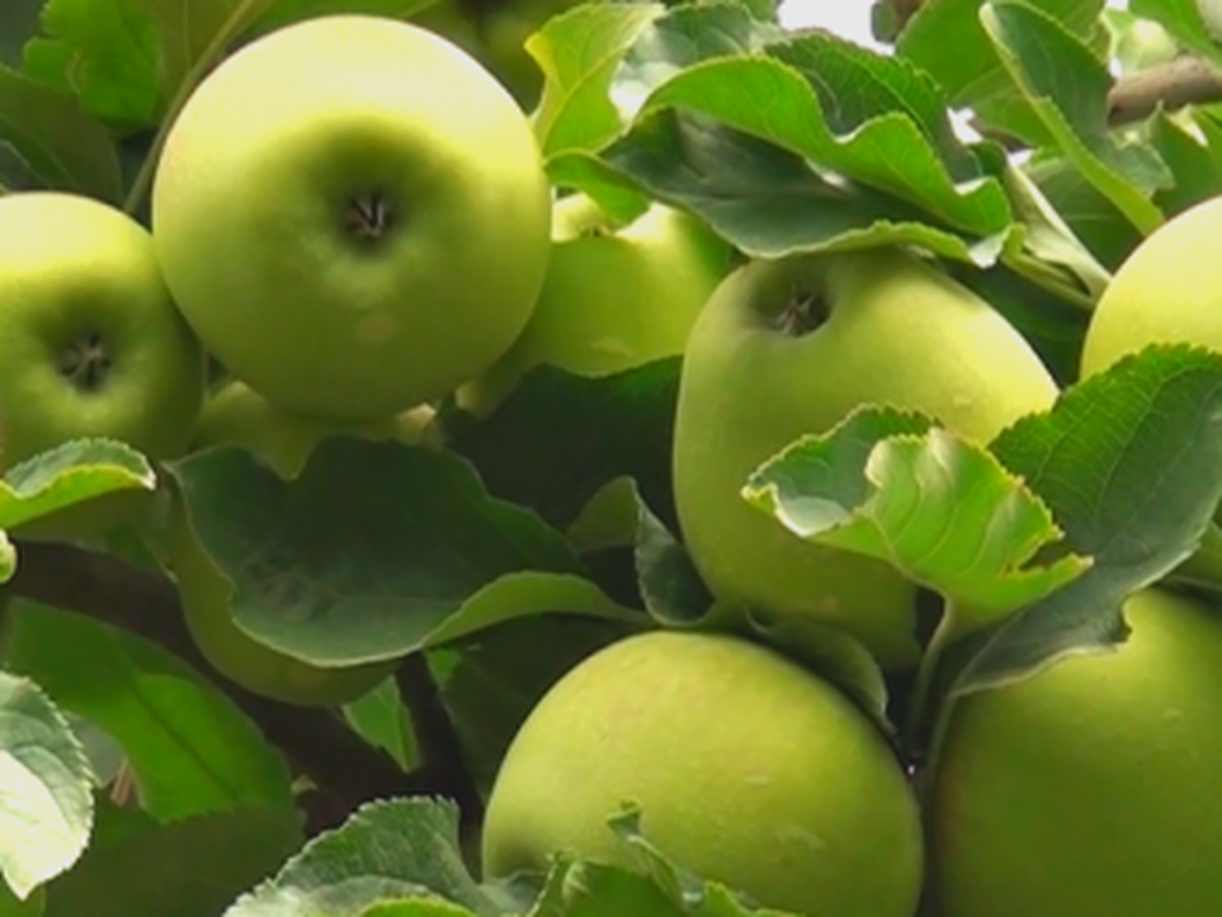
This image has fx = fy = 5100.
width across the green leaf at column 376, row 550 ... 40 millimeters
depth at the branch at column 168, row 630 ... 969 millimeters
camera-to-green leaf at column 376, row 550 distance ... 917 millimeters
